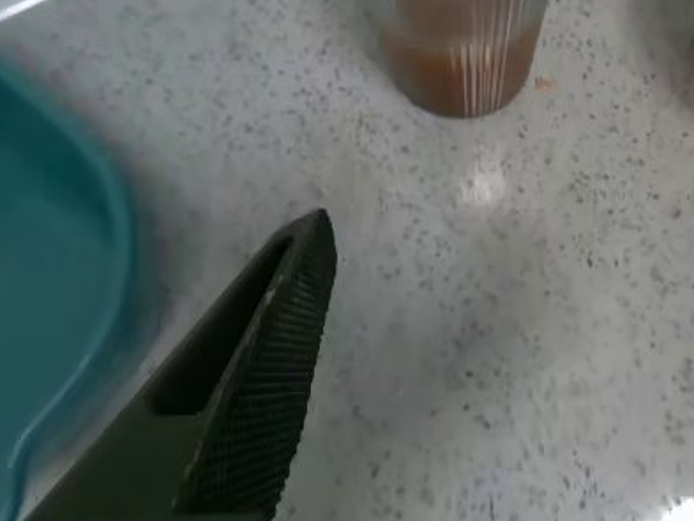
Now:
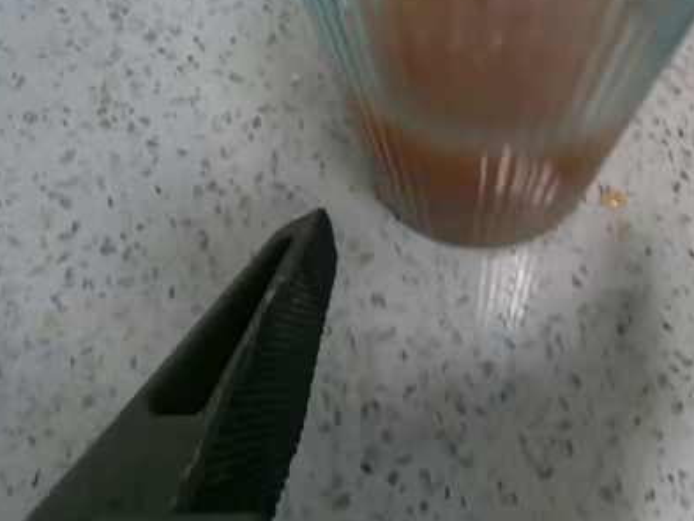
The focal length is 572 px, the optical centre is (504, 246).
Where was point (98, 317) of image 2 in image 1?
[250, 165]
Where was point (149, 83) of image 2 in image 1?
[255, 30]
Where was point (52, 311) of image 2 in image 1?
[225, 164]
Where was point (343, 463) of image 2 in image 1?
[392, 233]
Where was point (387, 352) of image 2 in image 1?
[412, 177]
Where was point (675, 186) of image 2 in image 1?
[583, 75]
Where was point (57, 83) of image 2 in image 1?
[202, 35]
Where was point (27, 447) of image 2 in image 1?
[226, 232]
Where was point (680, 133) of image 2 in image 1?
[588, 42]
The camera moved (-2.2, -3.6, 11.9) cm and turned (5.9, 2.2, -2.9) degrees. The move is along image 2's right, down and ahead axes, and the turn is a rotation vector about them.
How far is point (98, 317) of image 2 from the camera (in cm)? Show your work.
In image 1: (250, 165)
Lens distortion: small
Without the rotation = (250, 165) rotated by (-5.9, -2.2, 2.9) degrees = (229, 210)
Parallax in x = 229 - 98 = 131 px
Pixels from centre = 229 - 504 = -275 px
Depth = (focal length * move right - pixels from centre * move ahead) / parallax = (572 * (-2.2) - (-275) * 11.9) / 131 = (-1258.4 - (-3272.5)) / 131 = 2014.1 / 131 = 15.4 cm
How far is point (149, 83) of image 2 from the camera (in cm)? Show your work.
In image 1: (255, 30)
Lens distortion: small
Without the rotation = (255, 30) rotated by (-5.9, -2.2, 2.9) degrees = (247, 79)
Parallax in x = 247 - 149 = 98 px
Pixels from centre = 247 - 504 = -257 px
Depth = (focal length * move right - pixels from centre * move ahead) / parallax = (572 * (-2.2) - (-257) * 11.9) / 98 = (-1258.4 - (-3058.3)) / 98 = 1799.9 / 98 = 18.4 cm
